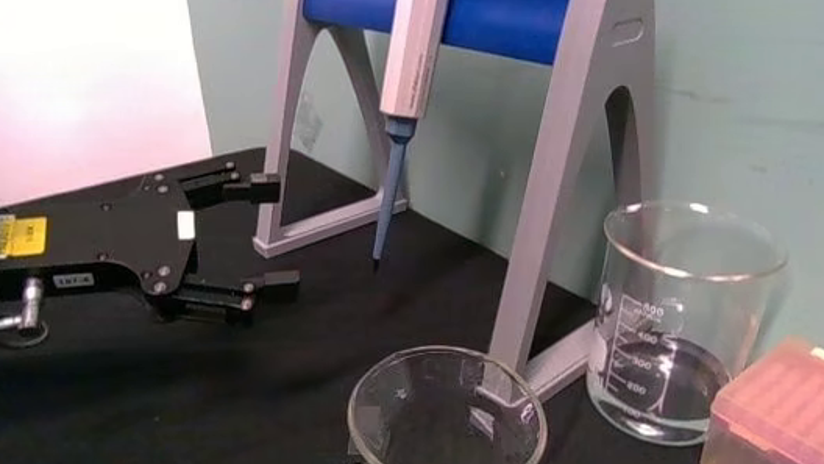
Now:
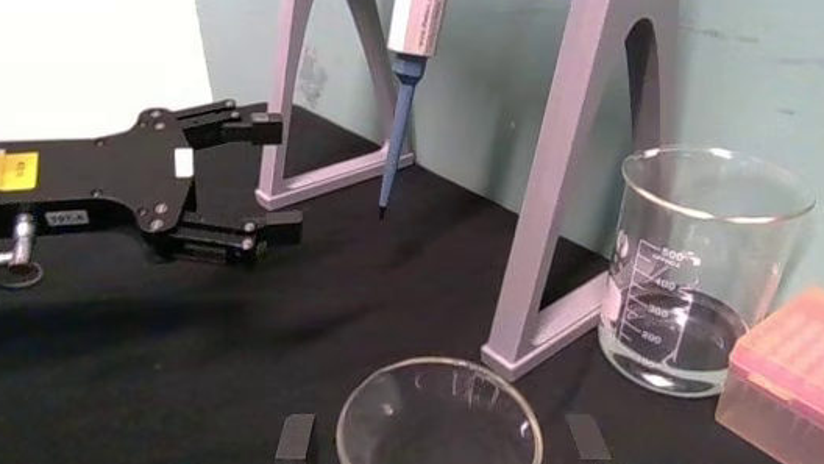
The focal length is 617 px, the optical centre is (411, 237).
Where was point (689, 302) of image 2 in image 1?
[673, 350]
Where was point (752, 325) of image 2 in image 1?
[735, 374]
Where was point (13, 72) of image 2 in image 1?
[16, 119]
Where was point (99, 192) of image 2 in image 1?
[104, 256]
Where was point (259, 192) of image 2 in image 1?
[257, 241]
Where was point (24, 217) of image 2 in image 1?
[33, 282]
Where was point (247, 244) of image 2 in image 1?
[246, 304]
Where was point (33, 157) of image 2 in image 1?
[42, 221]
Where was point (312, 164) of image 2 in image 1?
[309, 211]
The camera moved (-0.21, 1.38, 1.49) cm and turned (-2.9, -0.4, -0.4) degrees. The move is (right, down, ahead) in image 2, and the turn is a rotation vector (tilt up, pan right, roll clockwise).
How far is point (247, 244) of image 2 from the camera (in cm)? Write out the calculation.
Same point in image 1: (246, 304)
Lens distortion: small
Without the rotation = (246, 304) rotated by (2.9, 0.4, 0.4) degrees = (251, 271)
Shift in y = 271 - 244 = 27 px
Pixels from centre = 271 - 237 = 34 px
Depth = (focal length * move down - pixels from centre * move ahead) / shift = (617 * 1.38 - 34 * 1.49) / 27 = (851.46 - 50.66) / 27 = 800.8 / 27 = 29.7 cm
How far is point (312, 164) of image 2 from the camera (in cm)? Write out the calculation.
Same point in image 1: (309, 211)
Lens distortion: small
Without the rotation = (309, 211) rotated by (2.9, 0.4, 0.4) degrees = (313, 179)
Shift in y = 179 - 164 = 15 px
Pixels from centre = 179 - 237 = -58 px
Depth = (focal length * move down - pixels from centre * move ahead) / shift = (617 * 1.38 - (-58) * 1.49) / 15 = (851.46 - (-86.42)) / 15 = 937.88 / 15 = 62.5 cm
